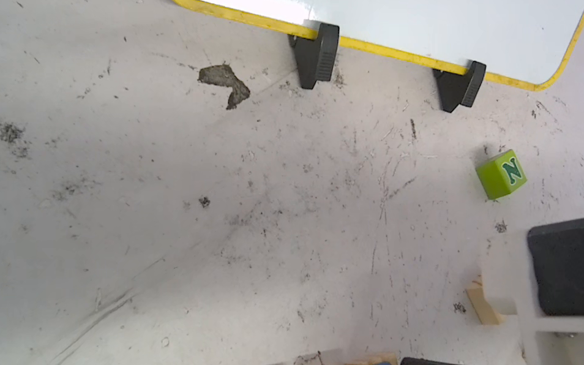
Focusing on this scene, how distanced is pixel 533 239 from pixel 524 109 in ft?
1.032

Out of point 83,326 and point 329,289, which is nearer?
point 83,326

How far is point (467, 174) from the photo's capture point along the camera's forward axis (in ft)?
1.153

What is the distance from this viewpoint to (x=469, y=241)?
1.081 feet

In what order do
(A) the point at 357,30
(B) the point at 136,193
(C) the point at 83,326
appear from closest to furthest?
(C) the point at 83,326, (B) the point at 136,193, (A) the point at 357,30

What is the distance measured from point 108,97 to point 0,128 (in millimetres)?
52

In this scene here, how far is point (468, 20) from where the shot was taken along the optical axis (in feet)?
1.053

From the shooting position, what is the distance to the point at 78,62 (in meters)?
0.220

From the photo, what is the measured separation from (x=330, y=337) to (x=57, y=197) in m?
0.166

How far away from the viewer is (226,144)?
24.9cm

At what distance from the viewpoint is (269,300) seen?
0.762 ft

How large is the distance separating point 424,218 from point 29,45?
0.268 m

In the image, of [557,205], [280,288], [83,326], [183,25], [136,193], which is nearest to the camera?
[83,326]

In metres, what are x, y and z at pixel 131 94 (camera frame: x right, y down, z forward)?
(-0.088, -0.044, 0.229)

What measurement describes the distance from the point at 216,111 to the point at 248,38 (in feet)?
0.188

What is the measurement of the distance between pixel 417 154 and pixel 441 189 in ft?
0.107

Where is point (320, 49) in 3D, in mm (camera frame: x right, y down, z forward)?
(17, -75, 264)

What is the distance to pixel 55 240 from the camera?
0.621 ft

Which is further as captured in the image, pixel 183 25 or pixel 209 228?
pixel 183 25

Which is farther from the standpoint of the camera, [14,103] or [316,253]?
[316,253]

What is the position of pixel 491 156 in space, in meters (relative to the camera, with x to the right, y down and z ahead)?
(0.175, -0.020, 0.374)

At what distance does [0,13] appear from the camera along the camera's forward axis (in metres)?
0.209

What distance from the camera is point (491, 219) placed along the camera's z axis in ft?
1.152
